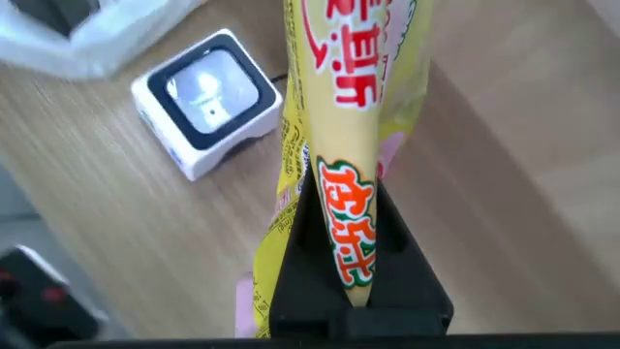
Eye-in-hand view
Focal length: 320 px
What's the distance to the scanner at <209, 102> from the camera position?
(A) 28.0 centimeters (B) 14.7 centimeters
(A) 28.0 centimeters
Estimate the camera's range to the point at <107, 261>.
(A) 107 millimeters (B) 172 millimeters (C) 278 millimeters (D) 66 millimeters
(C) 278 millimeters
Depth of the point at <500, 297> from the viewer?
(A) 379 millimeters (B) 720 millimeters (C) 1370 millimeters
(A) 379 millimeters
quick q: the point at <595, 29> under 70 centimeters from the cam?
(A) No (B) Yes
(B) Yes
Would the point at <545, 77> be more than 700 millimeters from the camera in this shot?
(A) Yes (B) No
(B) No
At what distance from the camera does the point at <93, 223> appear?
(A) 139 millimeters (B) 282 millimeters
(B) 282 millimeters
